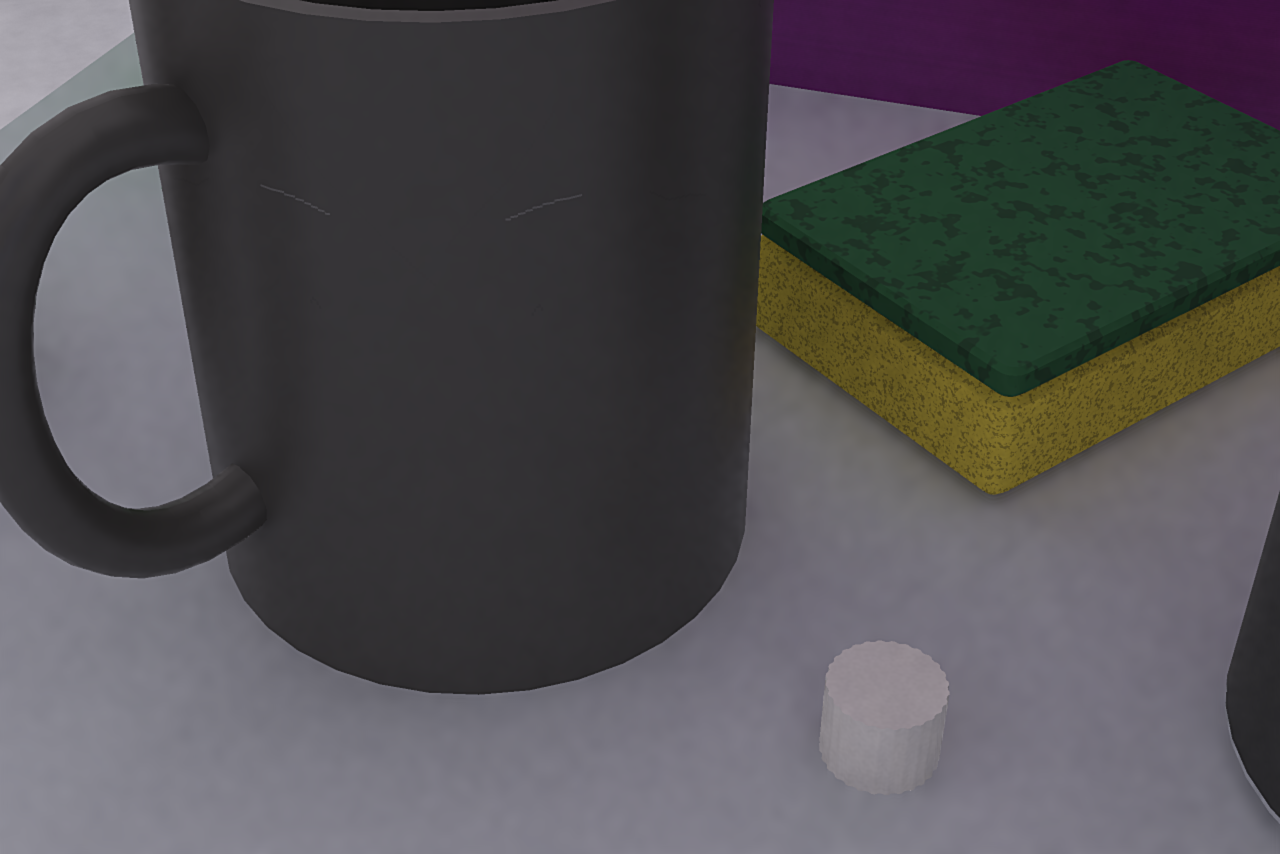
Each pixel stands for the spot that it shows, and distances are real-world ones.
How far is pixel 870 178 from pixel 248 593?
138 mm

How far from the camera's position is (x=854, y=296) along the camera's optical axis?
1.052ft

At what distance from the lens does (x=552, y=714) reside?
0.273 meters

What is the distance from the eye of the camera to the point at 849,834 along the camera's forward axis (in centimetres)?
25.5

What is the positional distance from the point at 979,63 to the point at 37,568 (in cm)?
23.4

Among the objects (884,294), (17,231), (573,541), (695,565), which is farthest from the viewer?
(884,294)

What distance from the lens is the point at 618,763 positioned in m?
0.265

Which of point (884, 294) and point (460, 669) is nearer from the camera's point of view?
point (460, 669)

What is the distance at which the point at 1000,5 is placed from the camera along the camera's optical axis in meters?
0.403

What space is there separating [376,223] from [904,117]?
8.65 inches

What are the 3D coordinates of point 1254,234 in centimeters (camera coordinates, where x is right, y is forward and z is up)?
(11.0, 32.8, 3.4)

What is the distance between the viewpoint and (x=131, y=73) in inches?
17.11

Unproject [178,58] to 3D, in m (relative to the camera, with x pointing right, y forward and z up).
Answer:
(-0.057, 0.227, 0.045)

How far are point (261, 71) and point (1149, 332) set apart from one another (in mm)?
167

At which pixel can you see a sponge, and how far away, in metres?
[1036,270], 0.318 metres

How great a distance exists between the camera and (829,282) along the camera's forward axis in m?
0.327

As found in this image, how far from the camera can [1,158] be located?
402 millimetres

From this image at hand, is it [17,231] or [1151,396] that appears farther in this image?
[1151,396]
